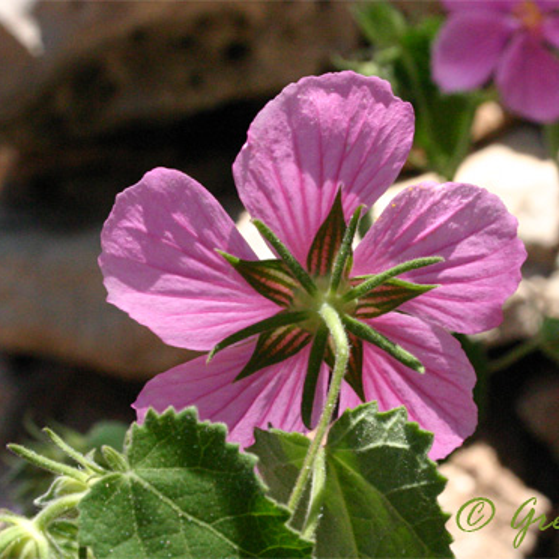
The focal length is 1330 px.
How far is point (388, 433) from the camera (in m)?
0.11
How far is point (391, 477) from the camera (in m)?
0.11
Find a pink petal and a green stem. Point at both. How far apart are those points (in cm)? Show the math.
Pink petal: pixel (322, 152), depth ≈ 11.8 cm
Green stem: pixel (329, 400), depth ≈ 10.5 cm
Offset across the image ≈ 2.1 cm
Depth offset = 11.8 - 10.5 = 1.3 cm
Total distance = √(offset across the image² + depth offset²) = √(2.1² + 1.3²) = 2.5 cm
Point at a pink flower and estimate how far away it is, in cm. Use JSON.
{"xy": [295, 205], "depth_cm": 12.0}
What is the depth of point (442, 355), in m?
0.12
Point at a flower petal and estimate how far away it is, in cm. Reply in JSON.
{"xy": [236, 395], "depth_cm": 12.0}
